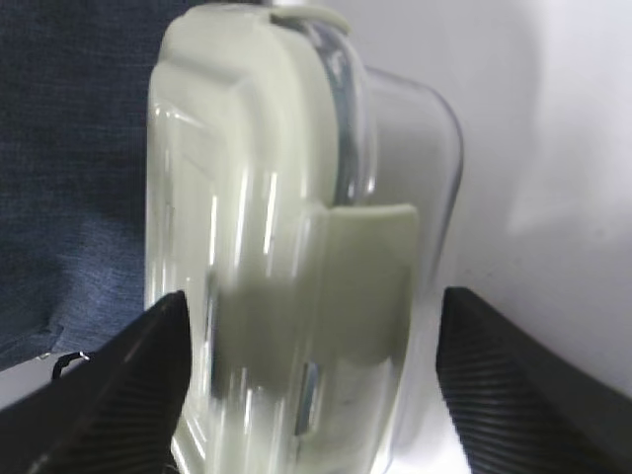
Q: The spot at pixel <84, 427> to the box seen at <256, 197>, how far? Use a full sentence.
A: Measured point to point, the spot at pixel <84, 427> and the box seen at <256, 197> are 4.9 cm apart.
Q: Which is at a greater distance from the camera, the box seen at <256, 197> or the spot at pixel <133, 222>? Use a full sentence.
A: Of the box seen at <256, 197> and the spot at pixel <133, 222>, the one farther from the camera is the spot at pixel <133, 222>.
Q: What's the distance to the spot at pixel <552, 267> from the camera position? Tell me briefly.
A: The depth of the spot at pixel <552, 267> is 11.5 cm.
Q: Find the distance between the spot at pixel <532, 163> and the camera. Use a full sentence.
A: The range from the camera to the spot at pixel <532, 163> is 11.7 cm.
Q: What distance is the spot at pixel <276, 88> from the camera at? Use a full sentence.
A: The camera is separated from the spot at pixel <276, 88> by 9.7 cm.
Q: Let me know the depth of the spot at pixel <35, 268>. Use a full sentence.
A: Seen from the camera, the spot at pixel <35, 268> lies at a depth of 22.1 cm.
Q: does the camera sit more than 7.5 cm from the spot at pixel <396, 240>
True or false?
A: true
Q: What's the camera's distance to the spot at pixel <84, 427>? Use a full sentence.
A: The z-distance from the camera to the spot at pixel <84, 427> is 6.7 cm.
